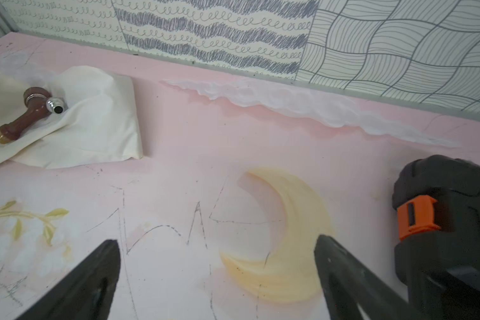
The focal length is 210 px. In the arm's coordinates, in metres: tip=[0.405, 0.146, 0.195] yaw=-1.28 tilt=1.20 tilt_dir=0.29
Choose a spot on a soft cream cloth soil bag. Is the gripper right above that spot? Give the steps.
Soft cream cloth soil bag: at (92, 133)
Going straight down, the gripper lands at: (218, 300)
Offset right in the image: about -0.183 m
Offset up in the image: about 0.176 m
Image right, in the arm's axes = (cos(yaw), sin(yaw)) = (cos(-1.28), sin(-1.28)) = (0.287, -0.958)
Image up, in the arm's axes = (-sin(yaw), cos(yaw)) = (0.958, 0.287)
Move = offset right * image right + offset up * image up = -0.183 * (0.287, -0.958) + 0.176 * (0.958, 0.287) = (0.116, 0.226) m
New position = tip + move = (0.405, 0.146) + (0.116, 0.226) = (0.521, 0.372) m
Length of the move = sqrt(0.116^2 + 0.226^2) = 0.254 m
Lined up (within 0.02 m)? 0.254 >= 0.02, so no
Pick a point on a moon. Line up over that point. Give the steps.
Moon: at (282, 279)
Going straight down, the gripper lands at: (218, 300)
Offset right in the image: about 0.071 m
Offset up in the image: about 0.017 m
Image right, in the arm's axes = (cos(yaw), sin(yaw)) = (cos(-1.28), sin(-1.28)) = (0.287, -0.958)
Image up, in the arm's axes = (-sin(yaw), cos(yaw)) = (0.958, 0.287)
Move = offset right * image right + offset up * image up = 0.071 * (0.287, -0.958) + 0.017 * (0.958, 0.287) = (0.037, -0.063) m
New position = tip + move = (0.405, 0.146) + (0.037, -0.063) = (0.442, 0.083) m
Length of the move = sqrt(0.037^2 + (-0.063)^2) = 0.073 m
Already lined up (within 0.02 m)? 0.073 >= 0.02, so no
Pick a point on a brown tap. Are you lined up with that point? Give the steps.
Brown tap: at (39, 100)
Going straight down, the gripper lands at: (218, 300)
Offset right in the image: about -0.316 m
Offset up in the image: about 0.259 m
Image right, in the arm's axes = (cos(yaw), sin(yaw)) = (cos(-1.28), sin(-1.28)) = (0.287, -0.958)
Image up, in the arm's axes = (-sin(yaw), cos(yaw)) = (0.958, 0.287)
Move = offset right * image right + offset up * image up = -0.316 * (0.287, -0.958) + 0.259 * (0.958, 0.287) = (0.157, 0.377) m
New position = tip + move = (0.405, 0.146) + (0.157, 0.377) = (0.562, 0.523) m
Length of the move = sqrt(0.157^2 + 0.377^2) = 0.408 m
Lined up (within 0.02 m)? 0.408 >= 0.02, so no
